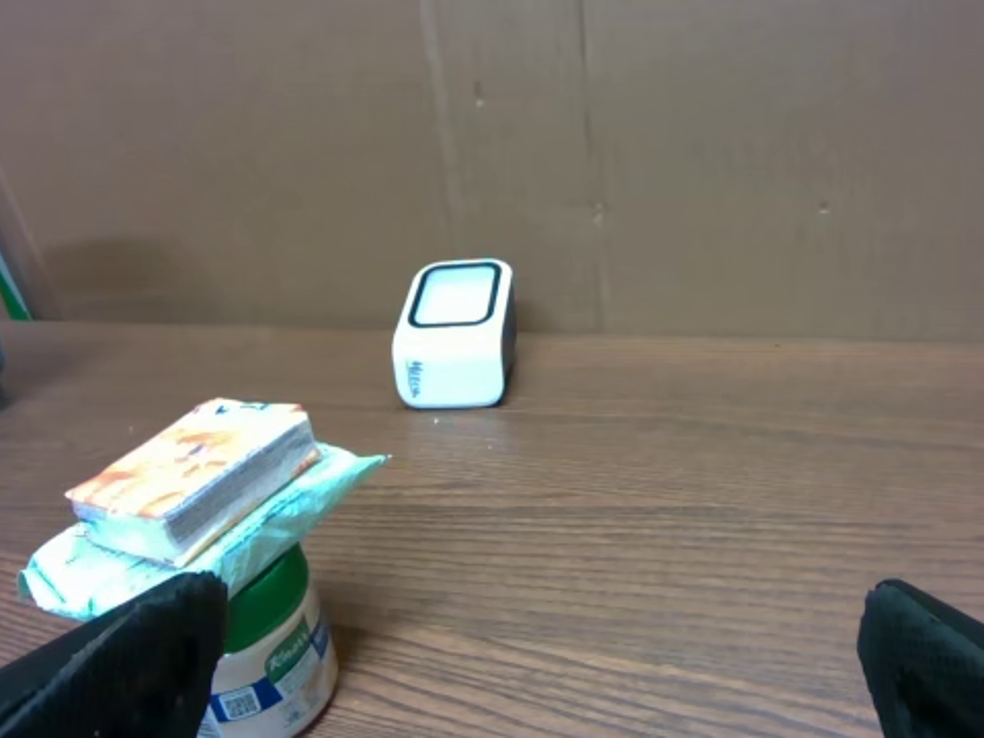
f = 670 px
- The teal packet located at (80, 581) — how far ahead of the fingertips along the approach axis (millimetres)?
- 105 mm
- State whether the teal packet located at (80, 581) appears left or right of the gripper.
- Left
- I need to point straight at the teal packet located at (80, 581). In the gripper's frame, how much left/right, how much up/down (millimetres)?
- 163 mm to the left, then 93 mm down
